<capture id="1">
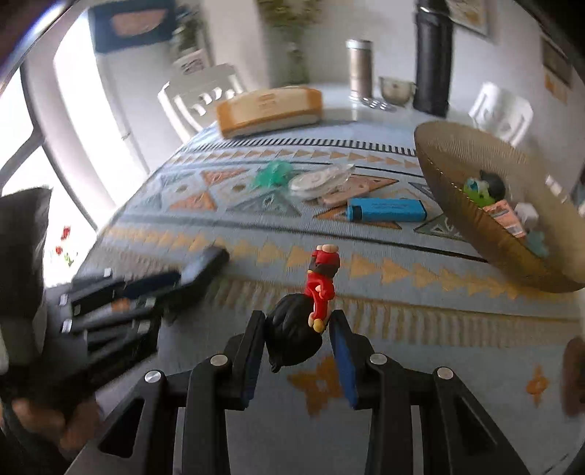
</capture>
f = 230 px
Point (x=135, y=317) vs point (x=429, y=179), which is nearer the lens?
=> point (x=135, y=317)
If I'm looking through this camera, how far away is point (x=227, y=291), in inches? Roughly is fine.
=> 7 inches
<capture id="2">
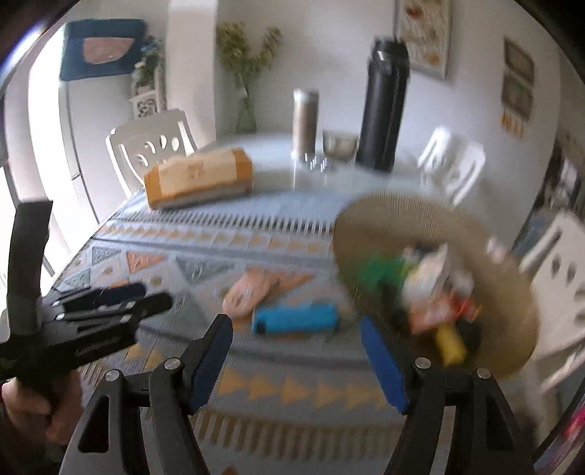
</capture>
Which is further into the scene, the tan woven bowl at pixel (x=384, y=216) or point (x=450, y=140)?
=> point (x=450, y=140)
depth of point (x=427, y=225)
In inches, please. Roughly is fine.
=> 10 inches
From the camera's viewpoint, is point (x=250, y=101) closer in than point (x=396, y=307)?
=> nope
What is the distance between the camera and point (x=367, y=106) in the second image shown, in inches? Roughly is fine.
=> 18 inches
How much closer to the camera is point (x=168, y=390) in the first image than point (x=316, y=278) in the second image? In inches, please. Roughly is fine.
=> 8 inches
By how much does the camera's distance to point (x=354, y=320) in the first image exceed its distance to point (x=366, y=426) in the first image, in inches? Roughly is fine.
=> 2 inches
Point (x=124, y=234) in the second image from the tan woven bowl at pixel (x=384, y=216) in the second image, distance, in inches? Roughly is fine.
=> 16 inches
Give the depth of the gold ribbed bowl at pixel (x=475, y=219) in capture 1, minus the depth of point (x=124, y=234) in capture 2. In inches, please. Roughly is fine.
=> -7 inches
